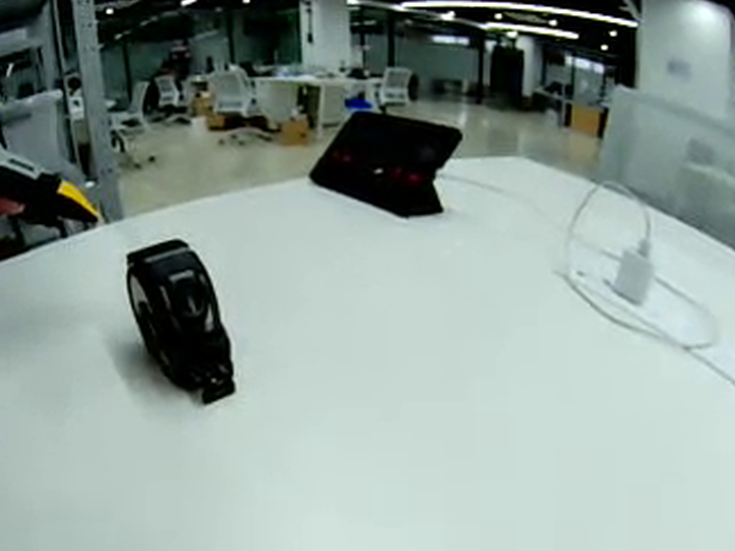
**Check whether the distance from the camera to point (x=173, y=1) exceeds 40 feet.**
no

**How far off is point (x=169, y=173) from point (x=336, y=96)? Round it. Reply in plain English.**
Roughly 6 feet.

**How far is point (x=262, y=456) away from point (x=543, y=146)? Round it. Reply in plain English.**
Just about 15 feet.

**Guess how far point (x=169, y=173) is from the lens. Round it. Reply in plain English.**
Close to 10 feet.

**I'd like the distance from the camera to point (x=543, y=146). Round it. Reply in plain English.**
14 feet.

**From the camera, how far is point (x=336, y=96)? Round it. Reply in plain English.**
I'd estimate 14 feet.

**Can you estimate how far point (x=173, y=1) is from point (x=144, y=436)? Round it. Reply in plain English.**
Best guess: 20 feet.

